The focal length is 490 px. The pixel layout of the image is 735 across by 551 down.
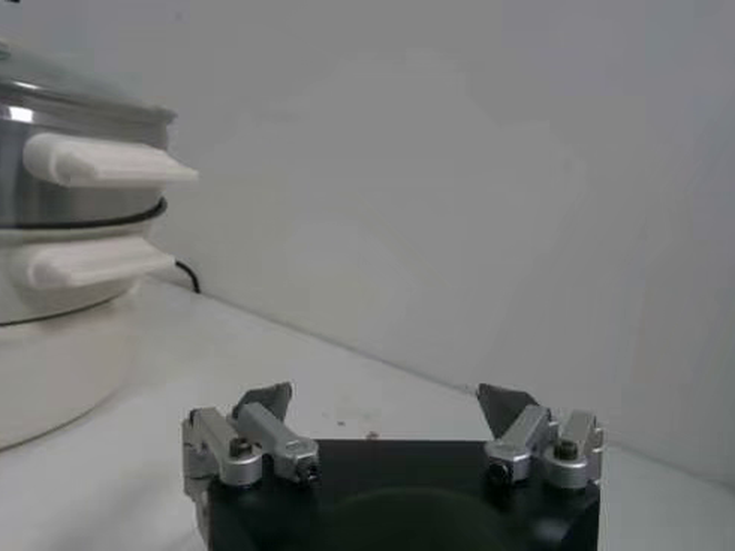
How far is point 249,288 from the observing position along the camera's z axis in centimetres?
61.4

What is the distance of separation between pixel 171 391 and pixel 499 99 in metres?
0.40

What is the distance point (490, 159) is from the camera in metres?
0.49

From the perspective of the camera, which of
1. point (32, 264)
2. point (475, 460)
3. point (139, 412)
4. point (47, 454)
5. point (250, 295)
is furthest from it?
point (250, 295)

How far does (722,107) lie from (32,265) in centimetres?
52.1

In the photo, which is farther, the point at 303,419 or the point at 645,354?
the point at 645,354

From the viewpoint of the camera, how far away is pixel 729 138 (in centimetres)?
41.5

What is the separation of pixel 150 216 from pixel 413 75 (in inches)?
12.00

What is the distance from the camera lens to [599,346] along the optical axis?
47.9 centimetres

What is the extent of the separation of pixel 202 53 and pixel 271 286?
293 mm

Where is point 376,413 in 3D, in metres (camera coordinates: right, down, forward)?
(0.008, 0.129, 0.455)

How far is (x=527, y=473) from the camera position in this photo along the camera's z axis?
0.499 ft

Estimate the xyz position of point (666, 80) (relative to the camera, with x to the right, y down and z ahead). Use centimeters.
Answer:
(25.9, -16.9, 42.3)

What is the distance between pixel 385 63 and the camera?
51.4cm

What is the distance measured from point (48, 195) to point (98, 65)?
480 millimetres

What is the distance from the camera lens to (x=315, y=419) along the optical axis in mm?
424

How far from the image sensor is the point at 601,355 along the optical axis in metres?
0.48

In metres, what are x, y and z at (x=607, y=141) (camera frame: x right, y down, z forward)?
(0.219, -0.122, 0.448)

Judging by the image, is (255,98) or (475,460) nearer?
(475,460)

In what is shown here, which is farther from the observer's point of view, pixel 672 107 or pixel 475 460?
pixel 672 107

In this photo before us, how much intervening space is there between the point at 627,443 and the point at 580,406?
0.06 m

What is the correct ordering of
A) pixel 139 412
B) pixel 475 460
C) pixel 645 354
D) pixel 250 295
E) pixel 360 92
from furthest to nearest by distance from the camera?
pixel 250 295 > pixel 360 92 > pixel 645 354 > pixel 139 412 > pixel 475 460

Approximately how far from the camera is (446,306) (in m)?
0.53
